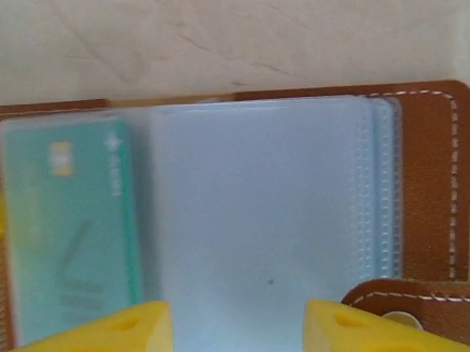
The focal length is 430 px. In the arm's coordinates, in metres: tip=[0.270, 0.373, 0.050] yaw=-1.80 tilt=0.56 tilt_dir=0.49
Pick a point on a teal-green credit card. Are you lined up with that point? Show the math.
Teal-green credit card: pixel (65, 164)
Spot straight below the gripper: (267, 289)
Gap right in the image ≈ -0.065 m
Gap up in the image ≈ 0.033 m
Image right, in the arm's axes = (cos(yaw), sin(yaw)) = (cos(-1.80), sin(-1.80)) = (-0.227, -0.974)
Image up, in the arm's axes = (-sin(yaw), cos(yaw)) = (0.974, -0.227)
Move = gap right · image right + gap up · image up = -0.065 · (-0.227, -0.974) + 0.033 · (0.974, -0.227) = (0.047, 0.056) m
Target = tip + move = (0.270, 0.373) + (0.047, 0.056) = (0.317, 0.429) m
Distance to move = √(0.047² + 0.056²) = 0.073 m
Lined up (within 0.02 m)? 0.073 ≥ 0.02, so no
